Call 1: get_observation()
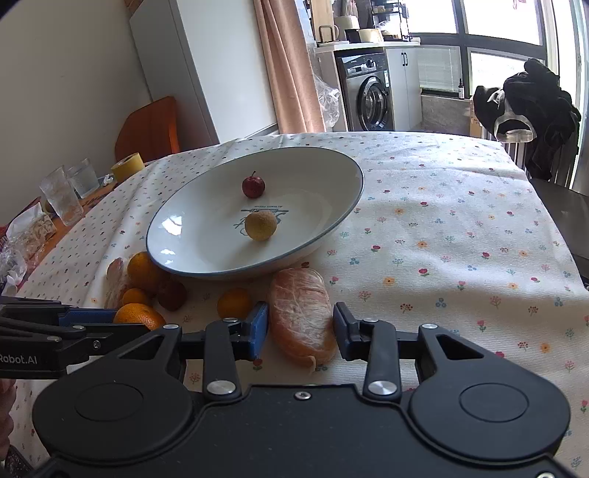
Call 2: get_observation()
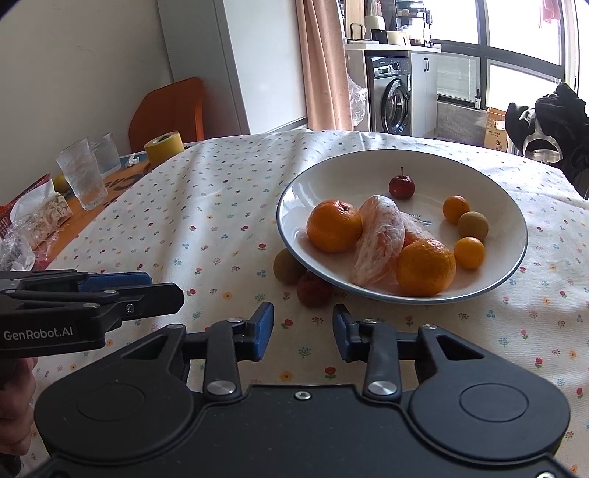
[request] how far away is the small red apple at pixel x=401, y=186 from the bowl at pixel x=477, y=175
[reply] 83 mm
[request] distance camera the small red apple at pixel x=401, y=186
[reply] 259 mm
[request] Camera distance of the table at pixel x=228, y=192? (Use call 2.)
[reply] 341 mm
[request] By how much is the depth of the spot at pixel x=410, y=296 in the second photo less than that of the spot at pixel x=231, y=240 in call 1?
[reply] 94 mm
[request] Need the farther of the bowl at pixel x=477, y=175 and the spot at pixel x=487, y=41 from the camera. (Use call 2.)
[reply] the spot at pixel x=487, y=41
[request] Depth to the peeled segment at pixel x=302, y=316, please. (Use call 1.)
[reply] 135 mm
